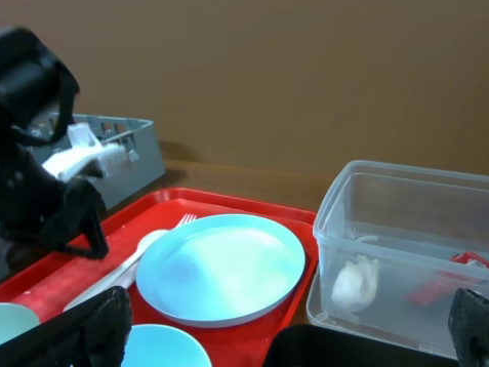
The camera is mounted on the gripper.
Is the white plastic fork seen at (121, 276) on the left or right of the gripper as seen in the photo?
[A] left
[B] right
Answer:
[A] left
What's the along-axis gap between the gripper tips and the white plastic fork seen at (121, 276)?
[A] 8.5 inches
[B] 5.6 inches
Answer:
[A] 8.5 inches
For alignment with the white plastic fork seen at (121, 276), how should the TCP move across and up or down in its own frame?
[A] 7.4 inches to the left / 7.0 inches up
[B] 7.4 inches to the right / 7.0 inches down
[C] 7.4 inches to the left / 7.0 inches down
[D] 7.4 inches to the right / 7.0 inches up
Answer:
[C] 7.4 inches to the left / 7.0 inches down
